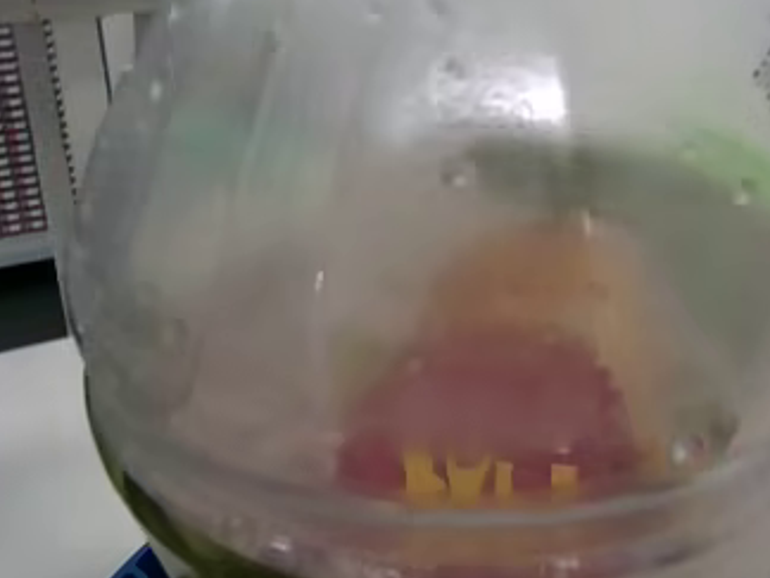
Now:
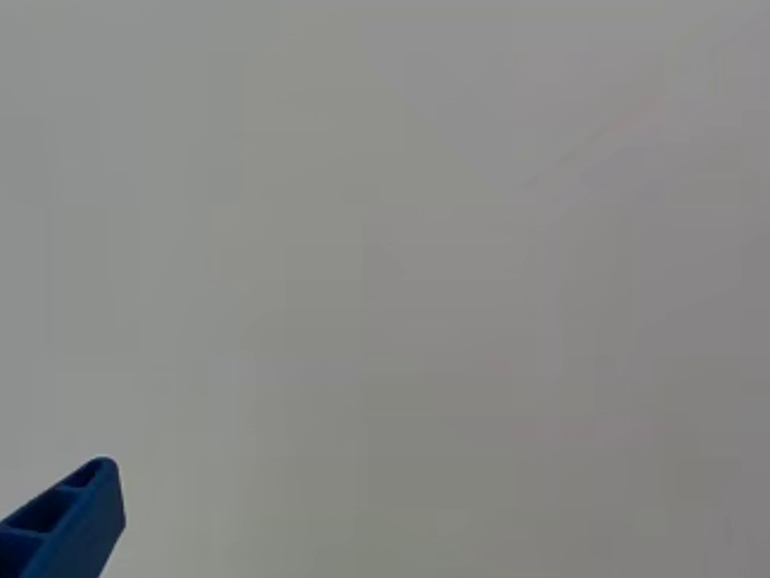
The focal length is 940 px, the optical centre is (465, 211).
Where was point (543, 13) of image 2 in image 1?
out of view
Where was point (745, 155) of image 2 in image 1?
out of view
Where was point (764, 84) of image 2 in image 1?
out of view
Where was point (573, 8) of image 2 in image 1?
out of view
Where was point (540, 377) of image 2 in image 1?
out of view
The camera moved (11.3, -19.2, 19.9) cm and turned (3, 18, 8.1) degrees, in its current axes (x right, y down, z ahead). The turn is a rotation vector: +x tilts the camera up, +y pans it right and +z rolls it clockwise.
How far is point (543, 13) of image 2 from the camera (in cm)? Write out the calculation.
Same point in image 1: out of view, so can't triangulate
Depth by eye ≈ 30.0 cm
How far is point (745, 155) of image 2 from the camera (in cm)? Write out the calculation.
Same point in image 1: out of view, so can't triangulate
Depth by eye ≈ 26.9 cm
